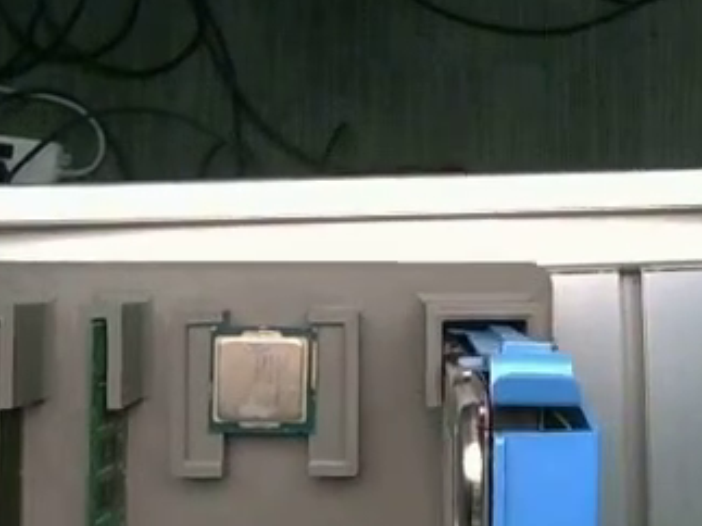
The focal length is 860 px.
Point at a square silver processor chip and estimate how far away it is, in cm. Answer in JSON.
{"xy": [261, 368], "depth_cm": 29.8}
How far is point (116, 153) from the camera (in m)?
1.14
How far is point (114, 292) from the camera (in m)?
0.31
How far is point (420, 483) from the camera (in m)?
0.31
